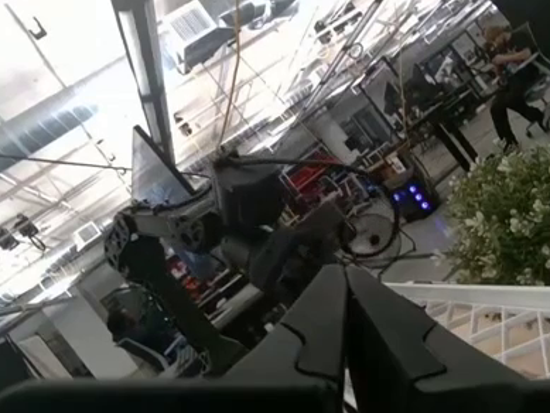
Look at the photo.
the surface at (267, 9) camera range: 389cm
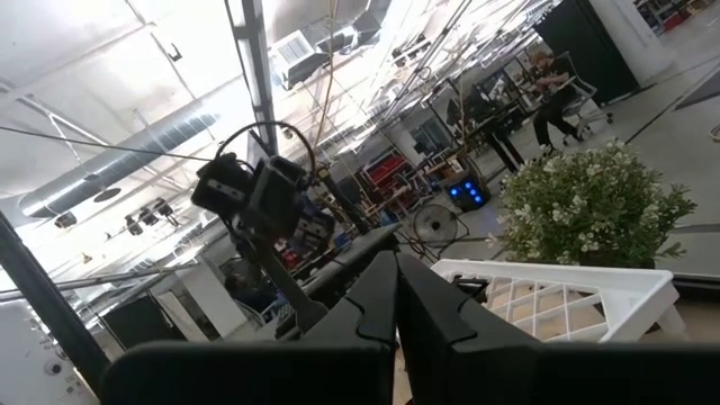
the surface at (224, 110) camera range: 346cm
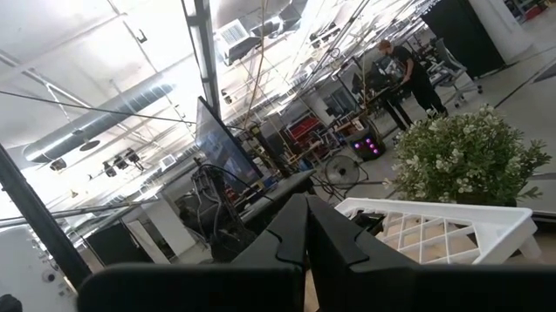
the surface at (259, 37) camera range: 362cm
